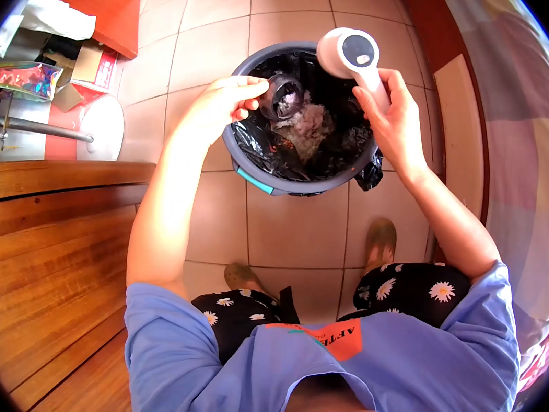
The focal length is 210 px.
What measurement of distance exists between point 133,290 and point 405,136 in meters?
0.380

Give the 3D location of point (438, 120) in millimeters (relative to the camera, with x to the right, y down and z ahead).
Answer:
(544, -280, 495)

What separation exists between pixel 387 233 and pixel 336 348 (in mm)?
422

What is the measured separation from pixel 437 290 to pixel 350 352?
0.443 ft

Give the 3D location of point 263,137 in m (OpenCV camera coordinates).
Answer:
(-0.020, -0.130, 0.389)

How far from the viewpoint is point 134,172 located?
18.10 inches

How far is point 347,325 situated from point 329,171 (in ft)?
0.806

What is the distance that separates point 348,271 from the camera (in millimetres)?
628

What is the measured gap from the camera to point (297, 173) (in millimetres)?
348

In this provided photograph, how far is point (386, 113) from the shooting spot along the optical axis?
21.8 centimetres

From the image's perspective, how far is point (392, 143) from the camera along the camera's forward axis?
0.671 ft

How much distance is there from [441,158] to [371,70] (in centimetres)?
54.8

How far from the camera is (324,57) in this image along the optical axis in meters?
0.222

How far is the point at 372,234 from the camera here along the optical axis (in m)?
0.567

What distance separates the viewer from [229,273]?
626 millimetres

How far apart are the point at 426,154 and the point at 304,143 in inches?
17.48

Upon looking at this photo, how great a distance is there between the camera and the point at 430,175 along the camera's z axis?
8.14 inches

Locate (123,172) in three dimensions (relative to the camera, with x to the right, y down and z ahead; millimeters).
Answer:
(-391, -87, 439)
